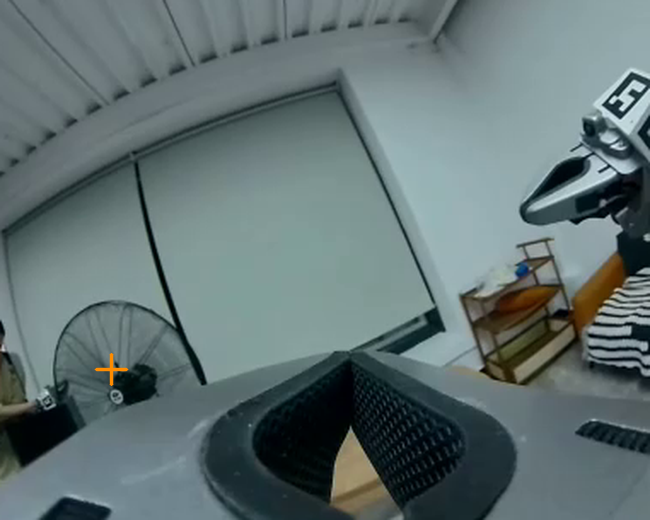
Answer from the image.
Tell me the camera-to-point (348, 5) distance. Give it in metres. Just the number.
1.37
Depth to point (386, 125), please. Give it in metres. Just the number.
1.68
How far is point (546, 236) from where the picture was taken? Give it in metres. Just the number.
1.55
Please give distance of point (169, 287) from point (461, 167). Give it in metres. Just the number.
2.29
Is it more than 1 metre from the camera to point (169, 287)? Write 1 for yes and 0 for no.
1
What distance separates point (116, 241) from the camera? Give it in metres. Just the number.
1.67
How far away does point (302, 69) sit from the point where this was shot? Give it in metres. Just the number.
1.60
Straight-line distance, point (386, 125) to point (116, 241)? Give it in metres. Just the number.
2.19
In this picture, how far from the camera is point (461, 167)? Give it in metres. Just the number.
1.70
